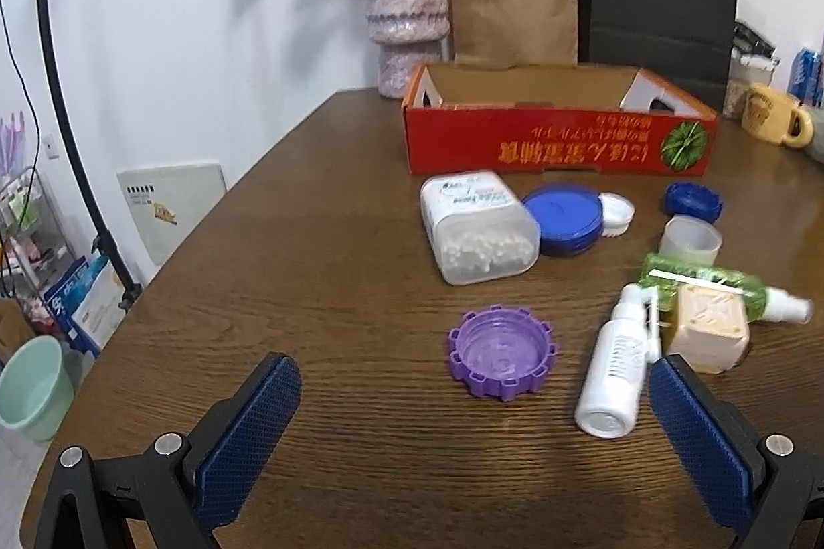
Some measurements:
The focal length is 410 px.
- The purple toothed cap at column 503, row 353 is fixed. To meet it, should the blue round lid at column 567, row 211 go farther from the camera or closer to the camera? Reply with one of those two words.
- closer
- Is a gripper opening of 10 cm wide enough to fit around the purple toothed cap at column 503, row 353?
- yes
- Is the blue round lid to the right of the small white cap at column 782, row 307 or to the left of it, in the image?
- left
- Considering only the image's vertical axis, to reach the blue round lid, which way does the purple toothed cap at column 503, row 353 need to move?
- up
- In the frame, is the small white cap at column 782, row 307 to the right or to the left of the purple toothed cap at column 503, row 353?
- right
